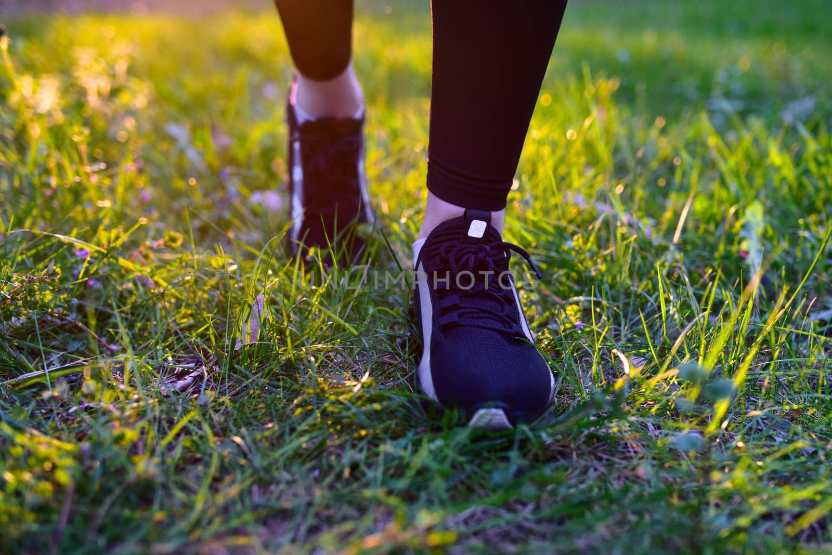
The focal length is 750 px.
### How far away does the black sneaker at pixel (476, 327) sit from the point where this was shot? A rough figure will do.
22 inches.

